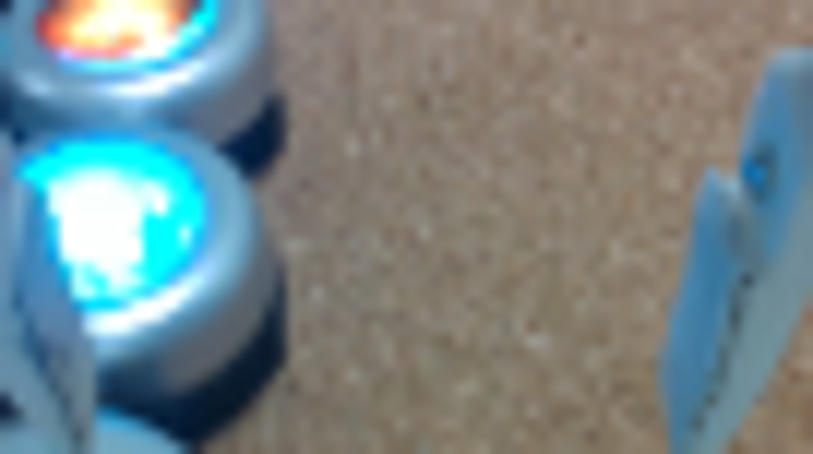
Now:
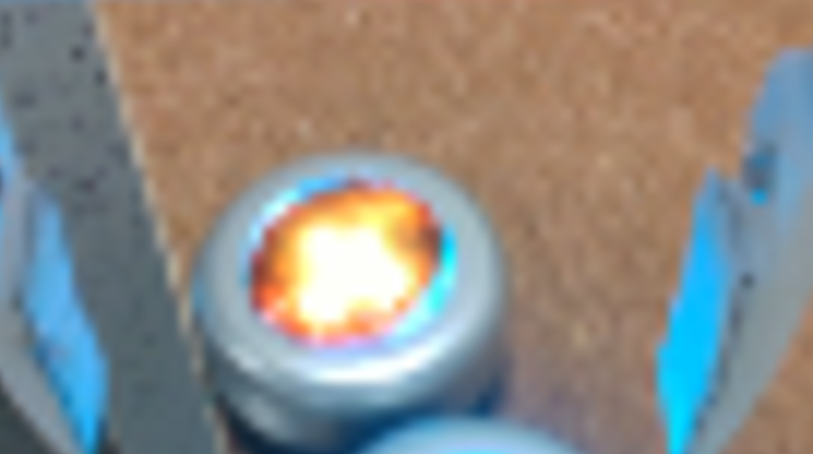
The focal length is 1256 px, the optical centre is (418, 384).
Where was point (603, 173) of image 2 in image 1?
[438, 37]
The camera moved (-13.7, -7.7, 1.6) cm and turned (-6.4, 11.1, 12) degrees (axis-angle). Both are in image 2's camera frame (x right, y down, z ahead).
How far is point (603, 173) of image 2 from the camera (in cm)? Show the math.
Same point in image 1: (438, 37)
Lens distortion: small
With the camera's turn undone = (438, 37) rotated by (6.4, -11.1, -12) degrees = (97, -98)
Shift in x = 97 - 603 = -506 px
Pixels from centre = 97 - 418 = -321 px
Depth = (focal length × move right - pixels from centre × move ahead) / shift = (1256 × (-13.7) - (-321) × 1.6) / (-506) = (-17207.2 - (-513.6)) / (-506) = -16693.6 / (-506) = 33.0 cm
